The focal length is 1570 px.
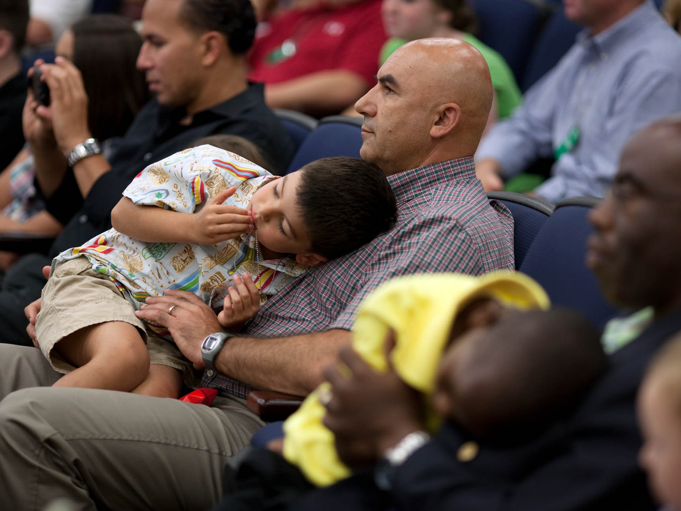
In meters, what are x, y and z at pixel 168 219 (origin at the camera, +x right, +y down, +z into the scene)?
(-0.38, -0.08, 3.51)

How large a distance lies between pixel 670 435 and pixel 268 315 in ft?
6.81

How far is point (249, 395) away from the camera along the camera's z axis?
10.1 ft

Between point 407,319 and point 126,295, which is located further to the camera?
point 126,295

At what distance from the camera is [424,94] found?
147 inches

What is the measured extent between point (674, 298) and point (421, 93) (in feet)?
5.63

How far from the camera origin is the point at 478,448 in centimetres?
211

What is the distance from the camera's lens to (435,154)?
12.4ft

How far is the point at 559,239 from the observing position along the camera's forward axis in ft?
10.3

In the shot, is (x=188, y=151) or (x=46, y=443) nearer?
(x=46, y=443)

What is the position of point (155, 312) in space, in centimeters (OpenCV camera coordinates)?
(-43, 13, 362)

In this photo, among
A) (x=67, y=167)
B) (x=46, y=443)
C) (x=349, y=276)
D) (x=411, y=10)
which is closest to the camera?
(x=46, y=443)

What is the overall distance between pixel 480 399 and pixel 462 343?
0.13m

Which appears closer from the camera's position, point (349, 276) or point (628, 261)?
point (628, 261)

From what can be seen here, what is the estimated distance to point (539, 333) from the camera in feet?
6.50

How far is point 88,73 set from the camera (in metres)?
5.47

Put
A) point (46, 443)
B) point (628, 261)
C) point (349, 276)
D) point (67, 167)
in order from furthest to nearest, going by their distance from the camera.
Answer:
point (67, 167) → point (349, 276) → point (46, 443) → point (628, 261)

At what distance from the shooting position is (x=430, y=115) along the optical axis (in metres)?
3.73

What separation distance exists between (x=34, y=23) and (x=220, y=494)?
7.24 metres

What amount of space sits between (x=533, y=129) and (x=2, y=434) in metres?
3.65

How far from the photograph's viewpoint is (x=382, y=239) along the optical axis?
3.41 metres

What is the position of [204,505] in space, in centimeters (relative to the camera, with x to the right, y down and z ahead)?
(-27, 50, 317)

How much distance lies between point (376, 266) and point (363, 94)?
3941 mm
